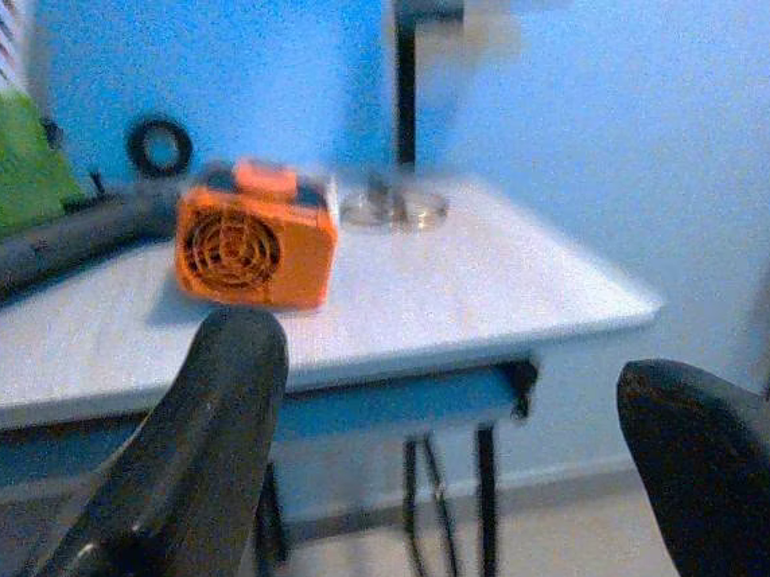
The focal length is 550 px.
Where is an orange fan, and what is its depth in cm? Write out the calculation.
Position in the image: (257, 238)
Endpoints: (176, 228), (335, 238)
Span in pixels = √((335 - 176)² + (238 - 228)²) = 159 px
Actual span ≈ 8.4 cm
Distance = focal length · actual span / span in pixels = 550 · 8.4 / 159 = 29.1 cm
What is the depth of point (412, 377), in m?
0.32
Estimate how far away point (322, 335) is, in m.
0.29
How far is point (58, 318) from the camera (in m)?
0.31
